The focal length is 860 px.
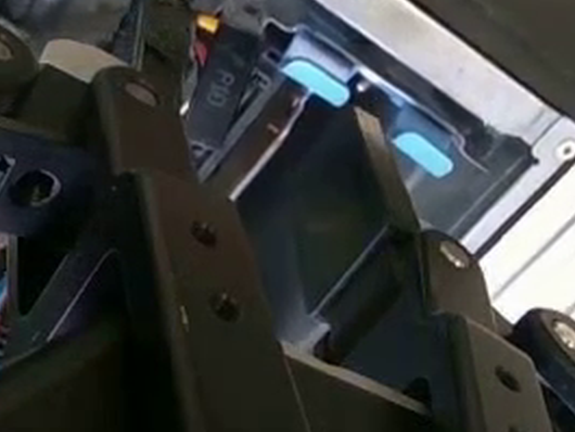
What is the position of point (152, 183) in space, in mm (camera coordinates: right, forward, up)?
(-15, 94, 4)

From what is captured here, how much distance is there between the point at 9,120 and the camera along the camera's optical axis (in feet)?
0.340

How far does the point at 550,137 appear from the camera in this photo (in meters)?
0.195

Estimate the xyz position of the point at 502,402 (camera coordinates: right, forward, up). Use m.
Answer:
(0.022, 0.093, -0.019)

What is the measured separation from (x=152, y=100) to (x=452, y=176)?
0.121m

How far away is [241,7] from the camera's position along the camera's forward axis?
201mm

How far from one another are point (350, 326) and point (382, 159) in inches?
1.21

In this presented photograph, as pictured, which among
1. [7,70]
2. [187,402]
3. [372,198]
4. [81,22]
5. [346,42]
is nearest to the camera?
[187,402]

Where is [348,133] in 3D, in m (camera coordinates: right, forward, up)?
(0.010, 0.149, 0.014)

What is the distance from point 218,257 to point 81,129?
3.3cm

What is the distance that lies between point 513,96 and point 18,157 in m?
0.121

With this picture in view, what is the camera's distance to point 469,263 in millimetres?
127

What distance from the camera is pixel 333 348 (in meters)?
0.126

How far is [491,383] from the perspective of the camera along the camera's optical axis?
95 millimetres

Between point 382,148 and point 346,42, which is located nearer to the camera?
point 382,148

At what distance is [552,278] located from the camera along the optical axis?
0.434 meters

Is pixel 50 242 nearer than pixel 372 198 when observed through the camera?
Yes

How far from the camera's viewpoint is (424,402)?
0.101 meters

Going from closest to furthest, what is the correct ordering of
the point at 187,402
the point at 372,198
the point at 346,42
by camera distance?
the point at 187,402 < the point at 372,198 < the point at 346,42

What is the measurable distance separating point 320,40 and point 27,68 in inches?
3.83

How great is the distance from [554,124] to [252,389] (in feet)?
0.453

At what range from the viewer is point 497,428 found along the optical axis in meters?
0.088
